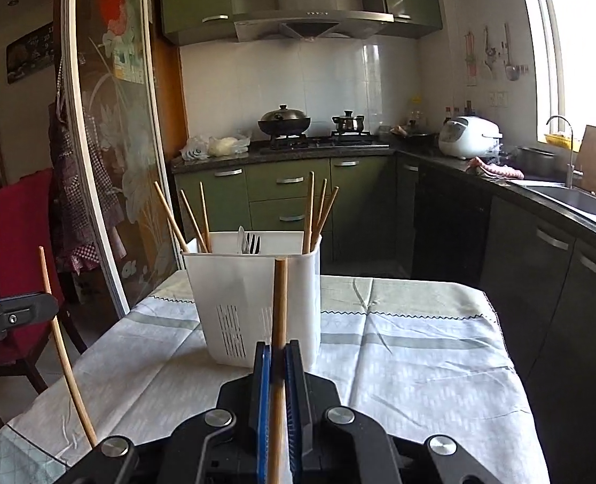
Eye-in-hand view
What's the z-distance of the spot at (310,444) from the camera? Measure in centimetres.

Around 6.9 centimetres.

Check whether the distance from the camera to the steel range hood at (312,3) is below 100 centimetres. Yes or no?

No

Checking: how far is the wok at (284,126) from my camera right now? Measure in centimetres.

189.4 centimetres or so.

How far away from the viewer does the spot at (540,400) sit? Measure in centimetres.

72.4 centimetres from the camera.

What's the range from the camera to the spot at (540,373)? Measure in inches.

Estimated at 29.5 inches.

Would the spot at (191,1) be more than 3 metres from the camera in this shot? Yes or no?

No

